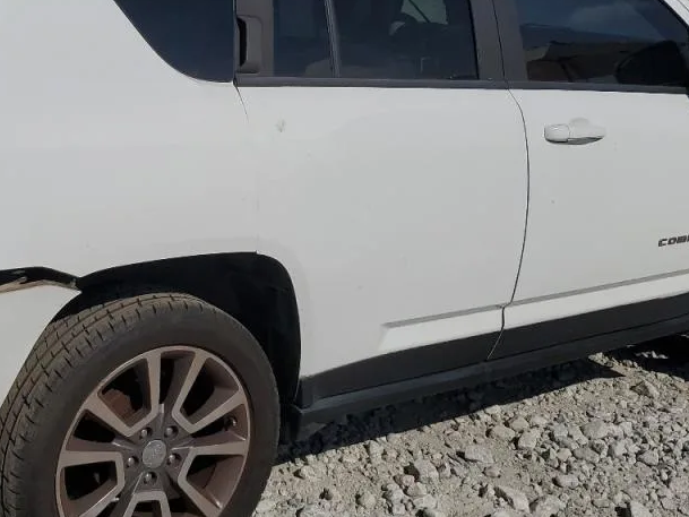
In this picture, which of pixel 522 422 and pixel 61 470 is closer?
pixel 61 470

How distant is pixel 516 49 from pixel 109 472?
73.5 inches

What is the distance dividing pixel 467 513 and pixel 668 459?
0.92 meters

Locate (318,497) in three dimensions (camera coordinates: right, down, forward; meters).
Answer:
(-0.09, 0.79, 4.02)

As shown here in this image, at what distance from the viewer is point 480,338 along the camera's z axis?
3947 millimetres

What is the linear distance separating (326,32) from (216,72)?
446mm

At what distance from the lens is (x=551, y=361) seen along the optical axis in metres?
4.28

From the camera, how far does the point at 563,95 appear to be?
4.01 metres

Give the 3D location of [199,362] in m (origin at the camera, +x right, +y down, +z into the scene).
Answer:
(-0.39, 0.28, 3.22)

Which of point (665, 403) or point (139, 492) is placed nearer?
point (139, 492)

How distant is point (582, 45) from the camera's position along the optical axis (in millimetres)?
4237

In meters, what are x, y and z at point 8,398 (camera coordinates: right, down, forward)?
(-0.83, 0.35, 2.95)

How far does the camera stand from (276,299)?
343 centimetres

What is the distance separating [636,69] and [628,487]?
145cm

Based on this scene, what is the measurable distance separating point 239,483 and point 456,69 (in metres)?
1.43

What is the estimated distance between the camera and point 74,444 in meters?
3.09

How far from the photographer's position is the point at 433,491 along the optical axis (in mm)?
4139

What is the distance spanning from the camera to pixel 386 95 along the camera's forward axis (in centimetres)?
353

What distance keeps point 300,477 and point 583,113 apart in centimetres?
154

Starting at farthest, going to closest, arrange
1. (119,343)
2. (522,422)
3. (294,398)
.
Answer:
(522,422)
(294,398)
(119,343)

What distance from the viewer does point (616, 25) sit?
14.3 ft

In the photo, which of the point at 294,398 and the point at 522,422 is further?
the point at 522,422

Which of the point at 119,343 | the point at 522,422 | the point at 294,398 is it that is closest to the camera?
the point at 119,343
